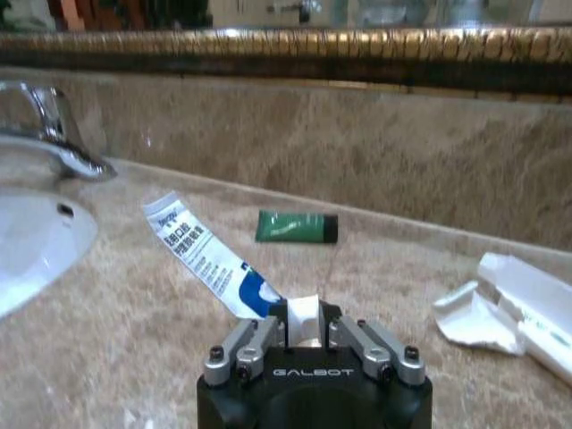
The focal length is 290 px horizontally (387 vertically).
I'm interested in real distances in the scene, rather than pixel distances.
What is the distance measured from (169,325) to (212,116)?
289 millimetres

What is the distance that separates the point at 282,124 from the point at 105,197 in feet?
0.98

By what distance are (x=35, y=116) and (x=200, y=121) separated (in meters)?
0.28

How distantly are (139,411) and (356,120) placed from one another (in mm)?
331

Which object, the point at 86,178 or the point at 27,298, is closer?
the point at 27,298

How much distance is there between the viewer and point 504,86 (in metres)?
0.31

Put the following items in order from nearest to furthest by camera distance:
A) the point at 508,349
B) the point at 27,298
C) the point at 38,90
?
the point at 508,349
the point at 27,298
the point at 38,90

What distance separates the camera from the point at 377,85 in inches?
14.25

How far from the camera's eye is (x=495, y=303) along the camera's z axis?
0.27 m

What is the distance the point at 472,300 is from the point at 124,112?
585 millimetres

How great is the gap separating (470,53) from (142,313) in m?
0.39

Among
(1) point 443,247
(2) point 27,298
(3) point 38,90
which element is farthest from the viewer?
(3) point 38,90

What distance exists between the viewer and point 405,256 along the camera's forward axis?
33.4 cm

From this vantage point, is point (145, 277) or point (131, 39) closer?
point (145, 277)

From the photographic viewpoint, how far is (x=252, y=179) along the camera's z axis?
470 millimetres

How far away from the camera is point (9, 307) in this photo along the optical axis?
0.27m

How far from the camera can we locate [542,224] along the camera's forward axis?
332 mm

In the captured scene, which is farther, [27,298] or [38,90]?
[38,90]

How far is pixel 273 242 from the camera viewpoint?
357 mm

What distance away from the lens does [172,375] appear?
0.715 feet

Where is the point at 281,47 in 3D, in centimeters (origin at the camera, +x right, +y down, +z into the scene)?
(-0.9, -17.0, 38.3)

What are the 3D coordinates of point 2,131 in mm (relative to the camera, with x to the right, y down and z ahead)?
(-428, -98, 432)

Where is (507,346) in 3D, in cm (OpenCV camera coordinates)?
(17.6, 7.7, 23.1)
